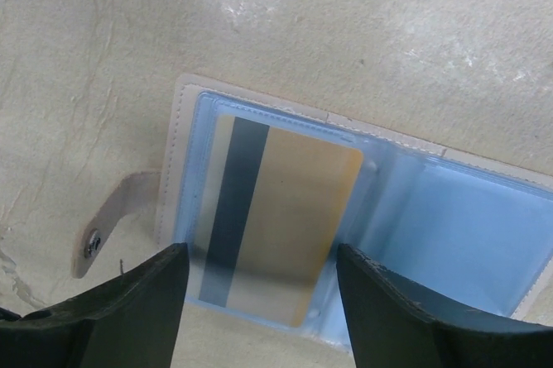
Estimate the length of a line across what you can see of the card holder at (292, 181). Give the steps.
Actual span ≈ 16.4 cm
Edges: (161, 180), (541, 288)
Apparent span = √((541 − 161)² + (288 − 180)²) = 395 px
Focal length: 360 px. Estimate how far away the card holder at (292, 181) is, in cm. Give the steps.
Distance = focal length × actual span / apparent span = 360 × 16.4 / 395 = 14.9 cm
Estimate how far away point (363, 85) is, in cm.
12.8
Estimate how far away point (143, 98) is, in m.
0.14
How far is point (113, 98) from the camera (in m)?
0.15
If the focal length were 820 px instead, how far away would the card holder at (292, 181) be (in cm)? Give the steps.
Distance = focal length × actual span / apparent span = 820 × 16.4 / 395 = 34.0 cm
